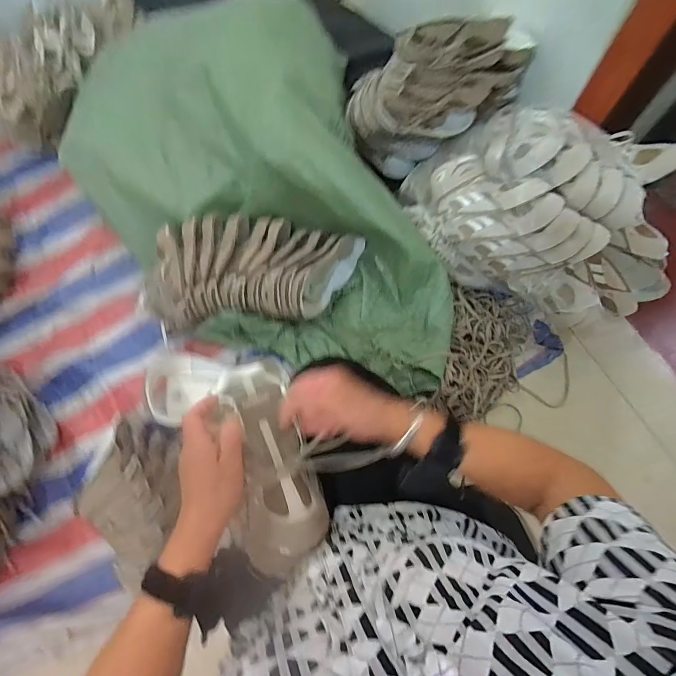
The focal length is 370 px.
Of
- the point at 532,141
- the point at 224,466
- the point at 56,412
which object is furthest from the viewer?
the point at 56,412

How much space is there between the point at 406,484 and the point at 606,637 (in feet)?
1.998

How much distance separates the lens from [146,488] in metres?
0.711

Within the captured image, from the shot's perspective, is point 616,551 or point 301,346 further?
point 301,346

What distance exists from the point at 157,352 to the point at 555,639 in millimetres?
969

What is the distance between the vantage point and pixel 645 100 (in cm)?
81.3

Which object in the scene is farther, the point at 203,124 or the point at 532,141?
the point at 203,124

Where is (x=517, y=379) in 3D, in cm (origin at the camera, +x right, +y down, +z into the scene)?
(43.7, 10.2, 87.1)

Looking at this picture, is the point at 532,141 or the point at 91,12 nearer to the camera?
the point at 532,141

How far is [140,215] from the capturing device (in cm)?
88.5

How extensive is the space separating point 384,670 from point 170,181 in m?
0.942

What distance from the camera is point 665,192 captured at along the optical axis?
1007 mm

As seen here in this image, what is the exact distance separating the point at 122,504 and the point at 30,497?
33.7 centimetres

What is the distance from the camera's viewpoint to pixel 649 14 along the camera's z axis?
0.609 meters

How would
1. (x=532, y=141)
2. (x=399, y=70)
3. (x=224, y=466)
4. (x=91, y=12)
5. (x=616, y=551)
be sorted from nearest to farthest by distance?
(x=616, y=551) < (x=224, y=466) < (x=532, y=141) < (x=399, y=70) < (x=91, y=12)

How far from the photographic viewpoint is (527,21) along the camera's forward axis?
0.863 metres

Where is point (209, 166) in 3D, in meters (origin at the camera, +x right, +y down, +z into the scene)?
(-0.289, -0.385, 0.877)

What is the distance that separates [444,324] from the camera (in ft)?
2.554

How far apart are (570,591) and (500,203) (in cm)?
66.9

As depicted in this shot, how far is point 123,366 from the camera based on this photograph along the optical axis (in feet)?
3.134

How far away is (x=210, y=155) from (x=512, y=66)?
67.2cm

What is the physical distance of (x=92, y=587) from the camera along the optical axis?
2.629 feet

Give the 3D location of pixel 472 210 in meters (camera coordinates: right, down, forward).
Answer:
(0.277, -0.257, 0.758)
